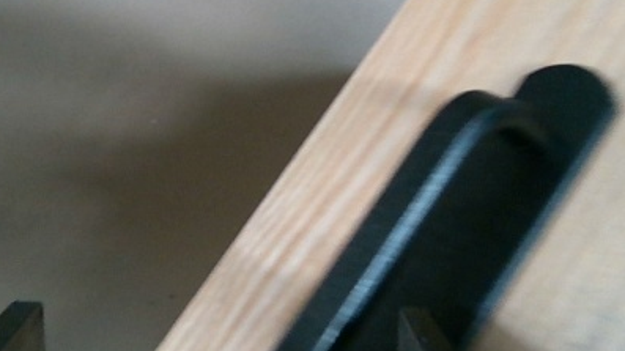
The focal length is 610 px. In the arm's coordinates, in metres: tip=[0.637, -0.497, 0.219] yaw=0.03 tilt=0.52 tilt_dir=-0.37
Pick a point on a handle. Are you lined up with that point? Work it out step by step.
Handle: at (435, 251)
Where the gripper would land: (62, 67)
Gap right in the picture ~ 0.049 m
Gap up in the picture ~ 0.011 m (measured in the arm's xy plane; from this camera angle, the point appears below the landing spot)
Picture right, in the arm's axes = (cos(yaw), sin(yaw)) = (cos(0.03), sin(0.03)) = (1.000, 0.030)
Picture up, in the arm's axes = (-sin(yaw), cos(yaw)) = (-0.030, 1.000)
Move = gap right * picture right + gap up * picture up = 0.049 * (1.000, 0.030) + 0.011 * (-0.030, 1.000) = (0.049, 0.012) m
Target = tip + move = (0.637, -0.497) + (0.049, 0.012) = (0.686, -0.485) m
Length of the move = sqrt(0.049**2 + 0.012**2) = 0.050 m
Lined up (within 0.02 m)? 0.050 >= 0.02, so no
